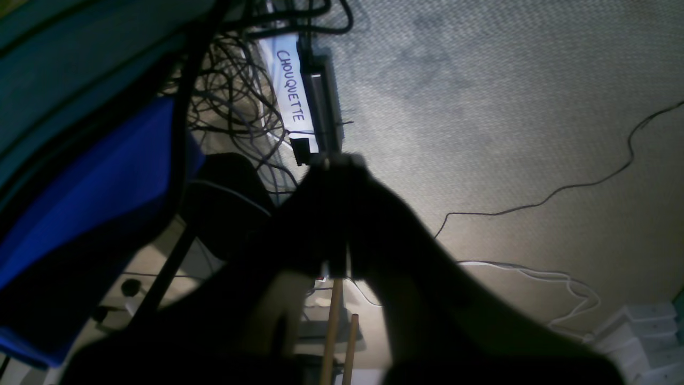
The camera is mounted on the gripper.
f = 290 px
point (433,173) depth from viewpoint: 73.4 centimeters.
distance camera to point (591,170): 70.9 centimeters.
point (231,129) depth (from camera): 65.6 centimeters.
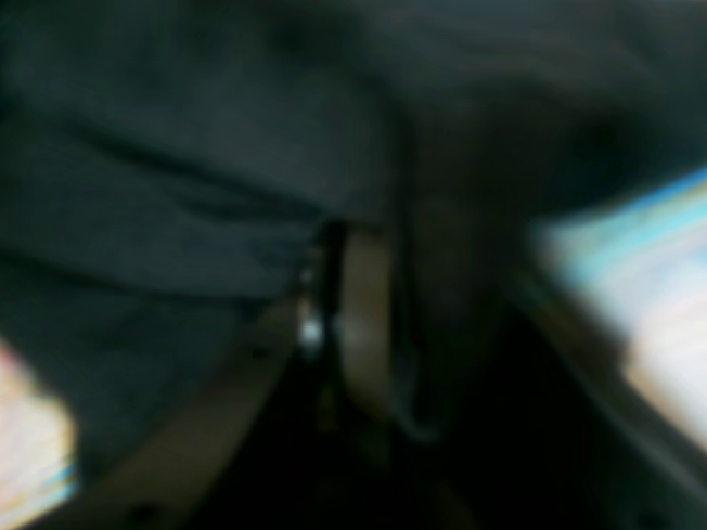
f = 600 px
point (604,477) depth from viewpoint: 6.2 centimeters.
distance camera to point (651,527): 5.4 centimeters.
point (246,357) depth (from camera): 8.6 centimeters.
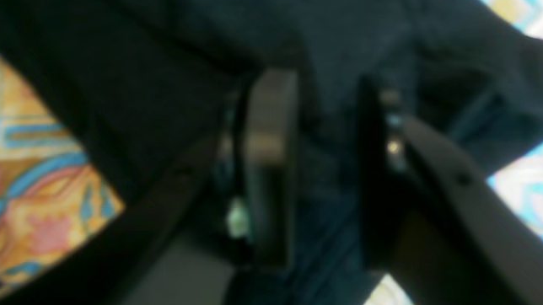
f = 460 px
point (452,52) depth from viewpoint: 14.1 centimeters.
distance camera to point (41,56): 15.4 centimeters.
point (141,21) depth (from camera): 14.9 centimeters.
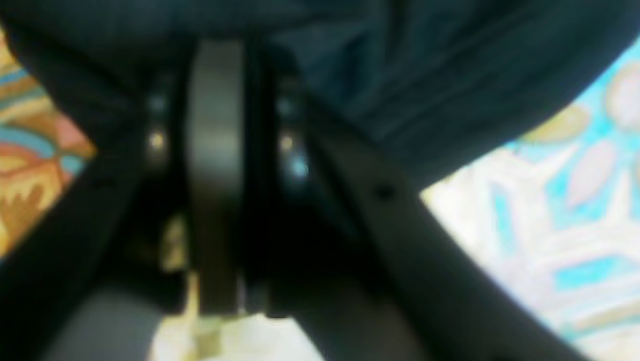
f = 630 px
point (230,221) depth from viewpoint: 9.5 centimeters.
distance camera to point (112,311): 7.5 centimeters.
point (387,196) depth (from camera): 8.4 centimeters.
